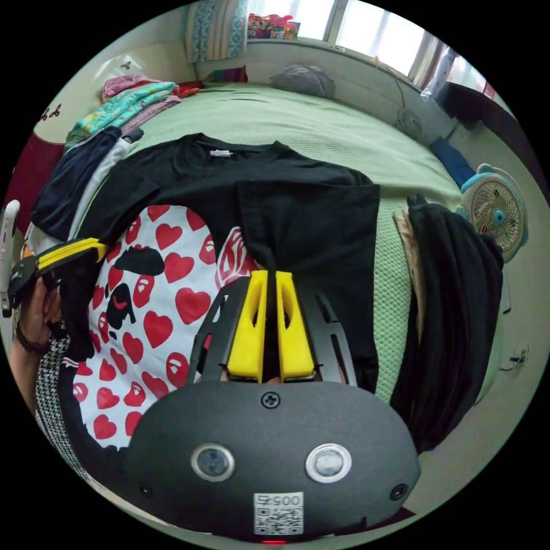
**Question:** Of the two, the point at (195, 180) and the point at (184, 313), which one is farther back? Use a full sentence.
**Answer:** Between the point at (195, 180) and the point at (184, 313), the one lying at greater depth is the point at (195, 180).

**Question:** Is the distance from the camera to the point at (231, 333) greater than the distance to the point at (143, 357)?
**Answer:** no

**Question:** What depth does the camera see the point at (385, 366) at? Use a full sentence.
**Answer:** The distance between the lens and the point at (385, 366) is 14.1 centimetres.

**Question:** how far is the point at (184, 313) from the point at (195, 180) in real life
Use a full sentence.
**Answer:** Measured in 3D, the distance from the point at (195, 180) to the point at (184, 313) is 19.3 centimetres.

